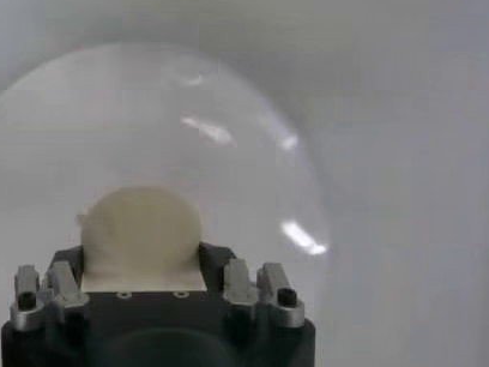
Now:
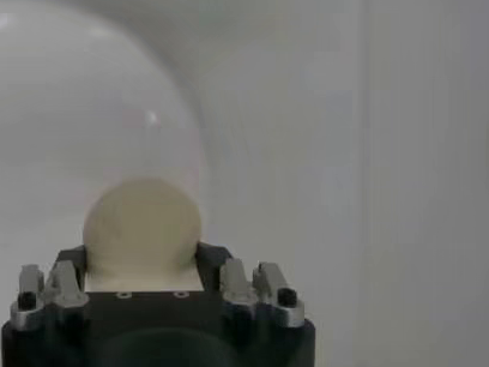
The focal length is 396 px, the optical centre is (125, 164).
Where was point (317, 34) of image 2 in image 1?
[449, 103]
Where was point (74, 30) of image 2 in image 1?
[201, 86]
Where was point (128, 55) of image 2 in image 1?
[253, 115]
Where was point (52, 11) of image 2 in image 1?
[182, 65]
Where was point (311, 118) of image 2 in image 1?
[435, 193]
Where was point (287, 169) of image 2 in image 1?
[404, 247]
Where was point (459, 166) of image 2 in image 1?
out of view
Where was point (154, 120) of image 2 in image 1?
[271, 184]
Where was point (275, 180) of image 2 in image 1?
[390, 258]
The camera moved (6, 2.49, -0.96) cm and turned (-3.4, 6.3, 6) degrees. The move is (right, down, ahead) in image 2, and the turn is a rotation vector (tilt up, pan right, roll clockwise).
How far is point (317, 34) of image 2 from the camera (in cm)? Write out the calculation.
Match in image 1: (449, 103)
Lens distortion: too large to triangulate
Depth ≈ 41.7 cm
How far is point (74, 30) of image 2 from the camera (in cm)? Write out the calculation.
Match in image 1: (201, 86)
Lens distortion: small
Corrected for the turn = (201, 86) rotated by (3.4, -6.3, -6) degrees = (148, 57)
Parallax in x = 148 - 74 = 74 px
Pixels from centre = 148 - 125 = 23 px
Depth = (focal length · move right - pixels from centre · move ahead) / parallax = (396 · 6 - 23 · (-0.96)) / 74 = (2376 - (-22.08)) / 74 = 2398.08 / 74 = 32.4 cm
